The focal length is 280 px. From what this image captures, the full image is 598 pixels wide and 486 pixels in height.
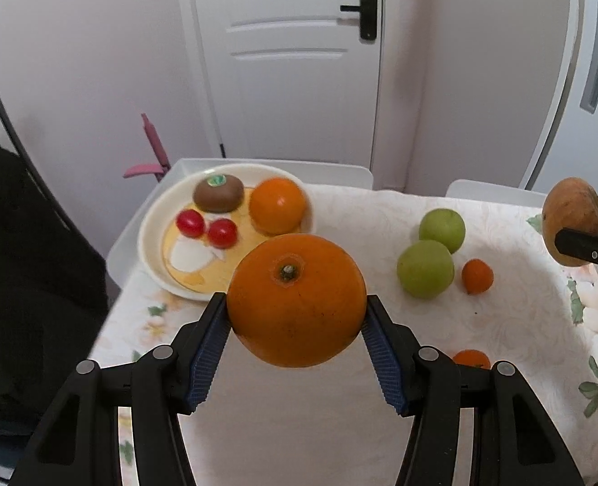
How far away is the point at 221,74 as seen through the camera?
1.010m

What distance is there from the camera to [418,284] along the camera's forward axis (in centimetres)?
22.7

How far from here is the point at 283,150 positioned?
128.8cm

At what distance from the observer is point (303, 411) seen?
18.7cm

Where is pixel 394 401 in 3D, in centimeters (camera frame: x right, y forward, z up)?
(2.8, 6.8, -4.6)

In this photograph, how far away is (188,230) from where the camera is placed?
0.288 m

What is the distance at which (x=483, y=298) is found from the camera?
9.29 inches

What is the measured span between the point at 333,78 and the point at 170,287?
105.3 centimetres

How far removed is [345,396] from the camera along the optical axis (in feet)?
0.633

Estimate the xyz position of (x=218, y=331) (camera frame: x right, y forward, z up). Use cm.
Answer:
(-2.9, 9.5, -3.3)

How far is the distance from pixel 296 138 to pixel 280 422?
121.4 centimetres

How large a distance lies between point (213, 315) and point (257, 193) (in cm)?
20.0

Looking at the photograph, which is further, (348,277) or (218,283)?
(218,283)

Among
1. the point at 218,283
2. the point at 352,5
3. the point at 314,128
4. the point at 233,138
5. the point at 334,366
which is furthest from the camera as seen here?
the point at 233,138

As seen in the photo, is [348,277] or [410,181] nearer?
[348,277]

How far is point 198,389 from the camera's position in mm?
71

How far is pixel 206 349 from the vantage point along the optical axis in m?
0.082

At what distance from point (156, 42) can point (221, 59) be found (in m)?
0.315

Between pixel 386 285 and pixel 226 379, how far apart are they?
17.0 cm

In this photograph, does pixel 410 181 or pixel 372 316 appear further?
pixel 410 181

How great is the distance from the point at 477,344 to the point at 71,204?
2.833 ft

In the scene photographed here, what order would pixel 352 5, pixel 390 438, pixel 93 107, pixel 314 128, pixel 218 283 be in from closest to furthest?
pixel 390 438 < pixel 218 283 < pixel 93 107 < pixel 352 5 < pixel 314 128

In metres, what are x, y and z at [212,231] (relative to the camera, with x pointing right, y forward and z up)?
(-0.088, 0.275, 0.011)
